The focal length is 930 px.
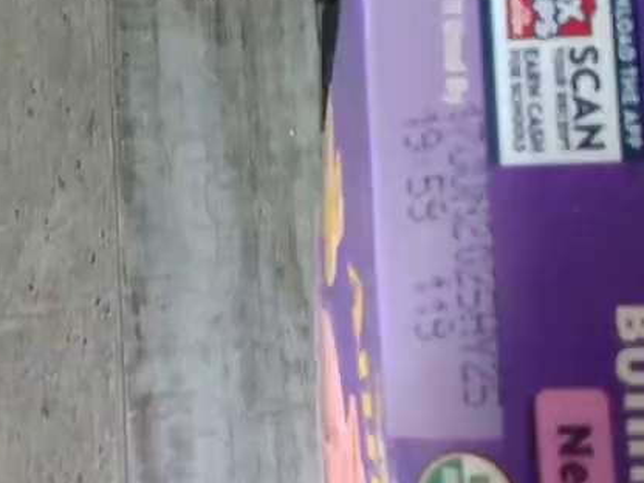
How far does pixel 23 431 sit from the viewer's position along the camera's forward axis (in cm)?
36.5

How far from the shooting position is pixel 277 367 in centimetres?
37.5

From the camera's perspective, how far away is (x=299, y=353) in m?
0.38

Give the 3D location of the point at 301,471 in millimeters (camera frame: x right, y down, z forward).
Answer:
(-8, 91, 372)

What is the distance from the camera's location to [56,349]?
369 millimetres

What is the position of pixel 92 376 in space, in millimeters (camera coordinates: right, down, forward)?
(-91, 54, 369)

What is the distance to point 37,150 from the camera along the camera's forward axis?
37.4 cm

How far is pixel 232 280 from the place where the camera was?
1.233 feet

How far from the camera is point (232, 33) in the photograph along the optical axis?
38.3cm

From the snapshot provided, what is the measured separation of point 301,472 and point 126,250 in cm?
11.3

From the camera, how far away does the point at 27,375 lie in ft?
1.20

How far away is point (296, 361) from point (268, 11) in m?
0.14

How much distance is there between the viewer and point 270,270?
1.238 ft

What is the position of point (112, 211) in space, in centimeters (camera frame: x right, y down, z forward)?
(-8.5, -1.2, 37.4)

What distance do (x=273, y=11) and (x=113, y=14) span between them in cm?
6.6

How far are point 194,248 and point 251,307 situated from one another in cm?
3.3

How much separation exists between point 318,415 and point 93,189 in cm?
12.8

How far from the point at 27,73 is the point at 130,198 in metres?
0.07
